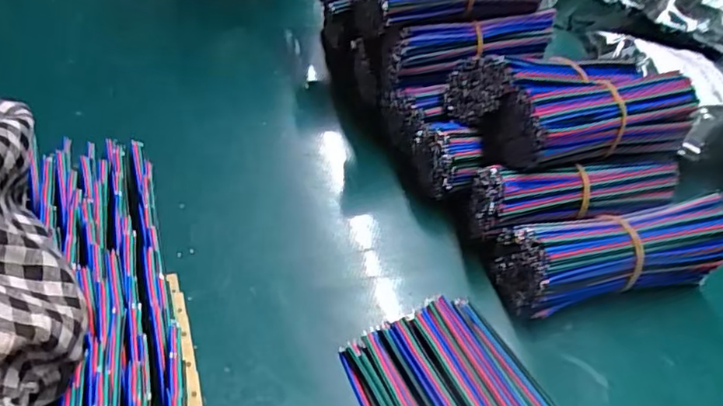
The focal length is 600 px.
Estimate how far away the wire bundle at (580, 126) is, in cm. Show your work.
Opposite edges: (489, 133), (697, 110)
Real span ≈ 10.5 cm
Span in the image = √((697 − 489)² + (133 − 110)²) = 209 px
Distance = focal length × real span ÷ span in the image = 600 × 10.5 ÷ 209 = 30.1 cm
